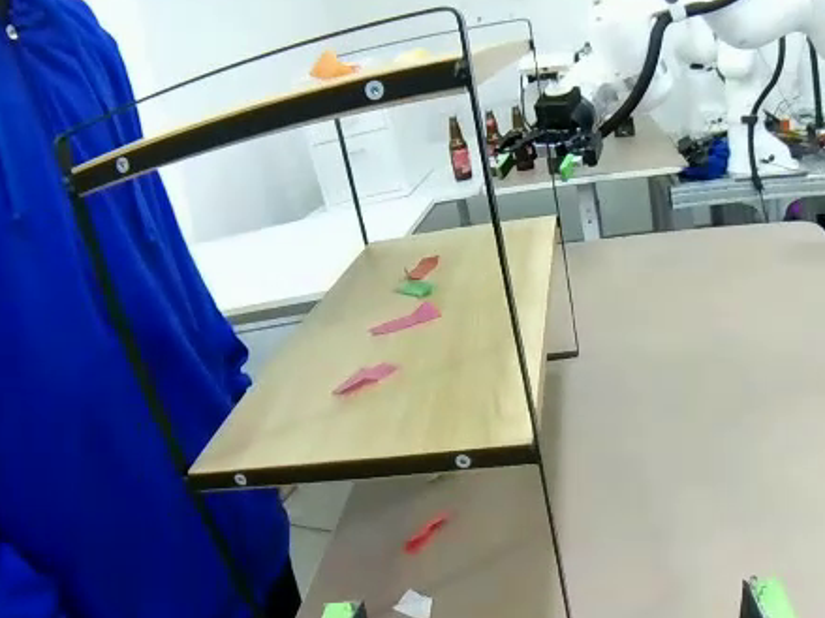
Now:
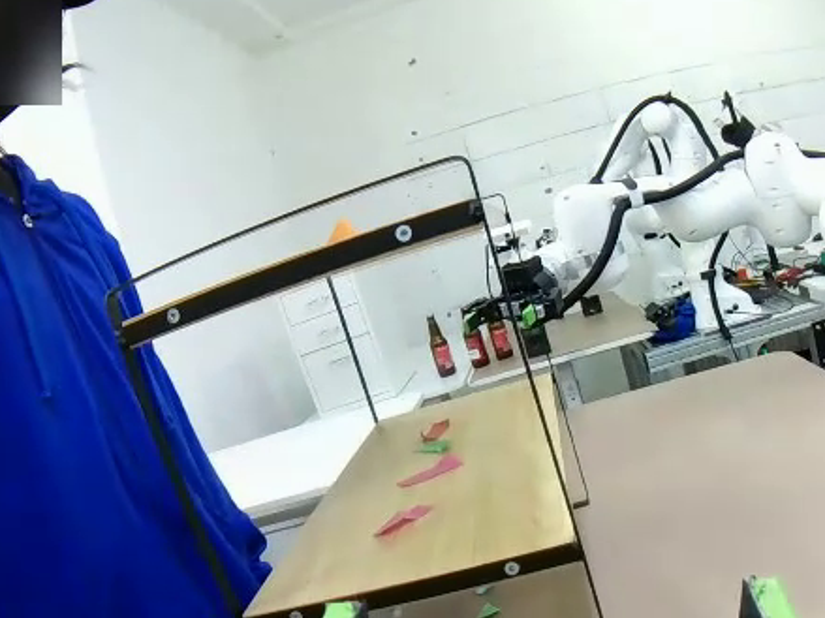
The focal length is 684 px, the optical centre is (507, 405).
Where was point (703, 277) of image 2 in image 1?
[744, 121]
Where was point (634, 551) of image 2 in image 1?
[613, 419]
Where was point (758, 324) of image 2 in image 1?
[792, 179]
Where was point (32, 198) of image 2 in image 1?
[21, 6]
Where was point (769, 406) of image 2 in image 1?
[784, 282]
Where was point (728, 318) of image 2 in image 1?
[762, 168]
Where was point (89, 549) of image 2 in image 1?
[56, 373]
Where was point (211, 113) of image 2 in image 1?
out of view
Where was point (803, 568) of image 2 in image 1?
[780, 479]
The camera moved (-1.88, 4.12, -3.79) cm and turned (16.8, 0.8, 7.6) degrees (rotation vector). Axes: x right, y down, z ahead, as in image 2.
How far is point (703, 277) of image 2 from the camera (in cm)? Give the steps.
Match in image 1: (744, 121)
Lens distortion: too large to triangulate
Depth by eye ~ 209.7 cm
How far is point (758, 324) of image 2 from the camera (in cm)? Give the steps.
Match in image 1: (792, 179)
Lens distortion: too large to triangulate
Depth by eye ~ 203.1 cm
